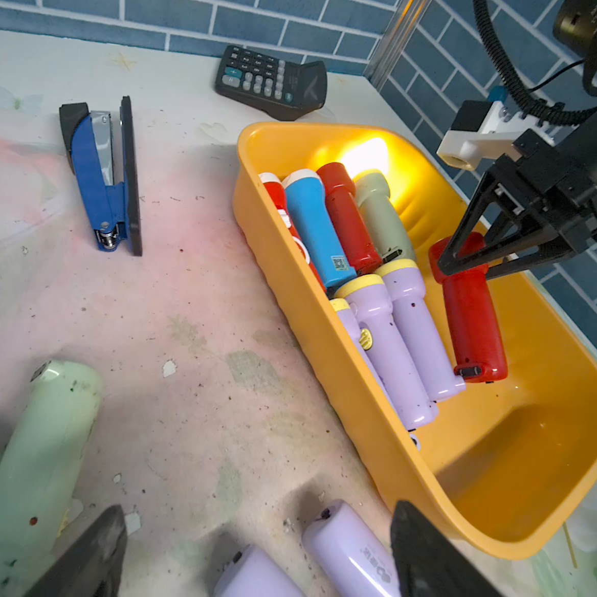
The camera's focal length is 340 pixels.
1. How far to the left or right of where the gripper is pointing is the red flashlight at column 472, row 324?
Looks like 181 millimetres to the right.
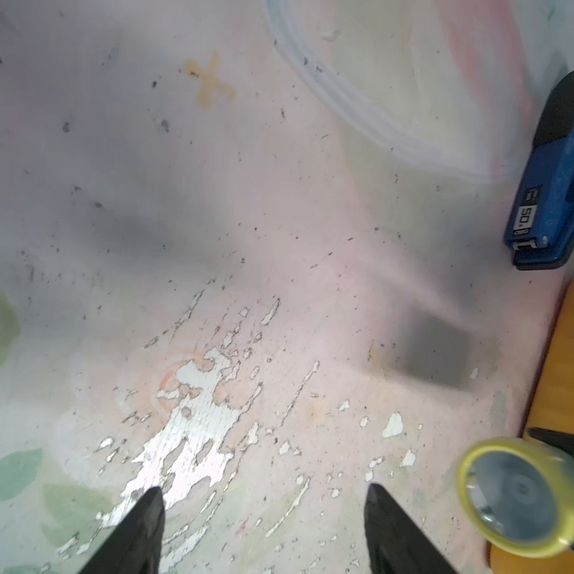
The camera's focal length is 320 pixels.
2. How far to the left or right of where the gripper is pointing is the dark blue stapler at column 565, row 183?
Looks like 235 millimetres to the right.
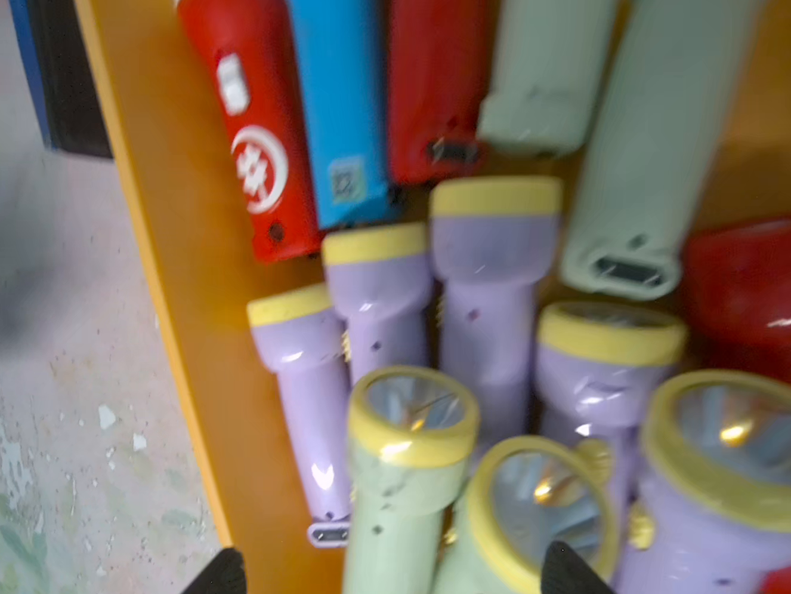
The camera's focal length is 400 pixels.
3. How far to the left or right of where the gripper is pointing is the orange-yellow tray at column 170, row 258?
Looks like 92 millimetres to the left.
